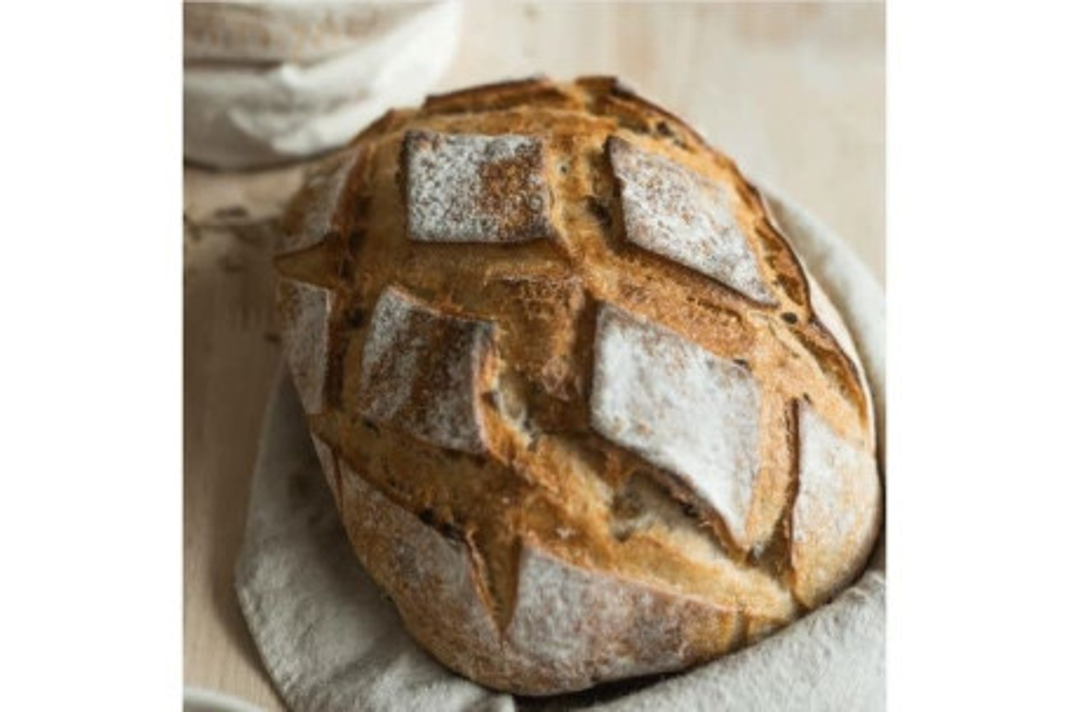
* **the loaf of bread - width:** 0.181 metres
